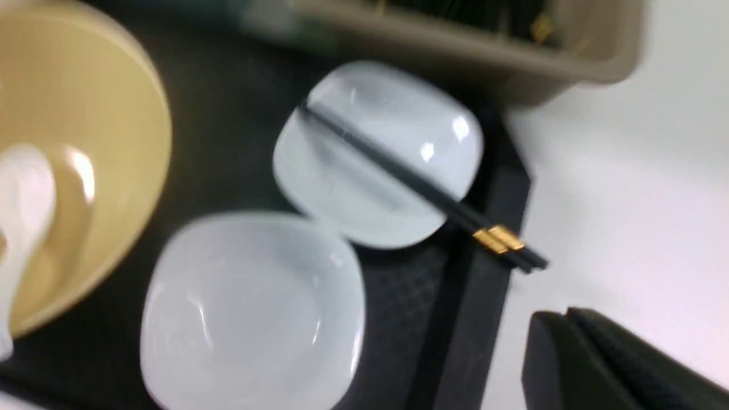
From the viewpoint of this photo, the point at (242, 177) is 38 centimeters away.
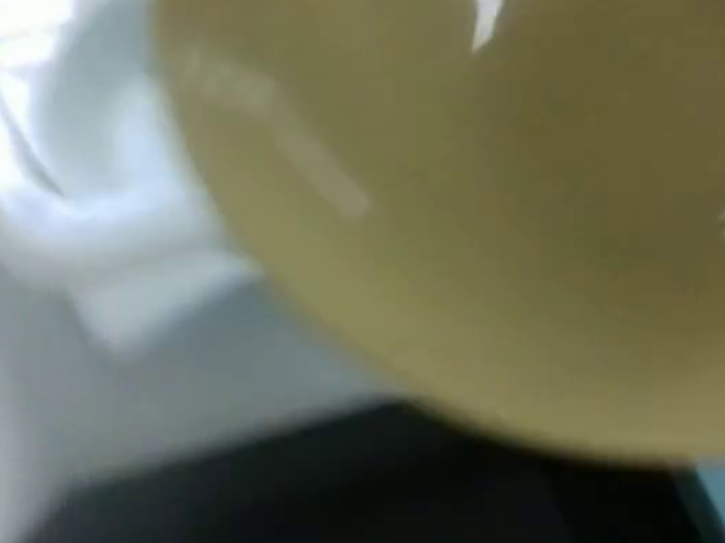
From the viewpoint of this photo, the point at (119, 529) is 48 centimeters away.
